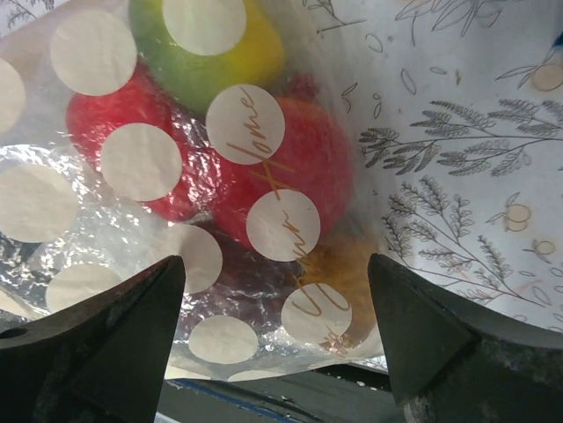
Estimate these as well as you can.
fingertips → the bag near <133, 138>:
7.0 centimeters.
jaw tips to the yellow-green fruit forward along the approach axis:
4.2 centimeters.
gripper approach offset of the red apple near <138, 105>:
3.5 centimeters.
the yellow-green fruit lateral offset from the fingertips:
2.8 centimeters to the left.
